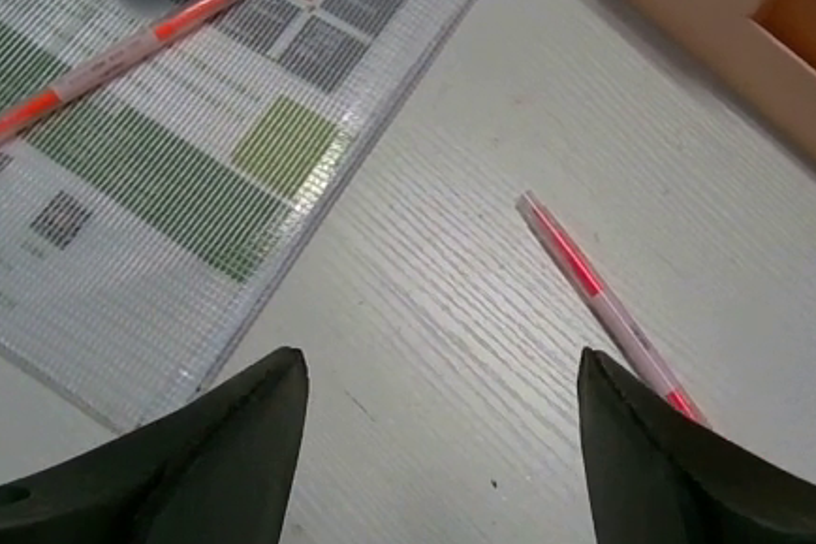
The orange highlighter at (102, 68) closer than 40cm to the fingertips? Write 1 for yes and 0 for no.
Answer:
1
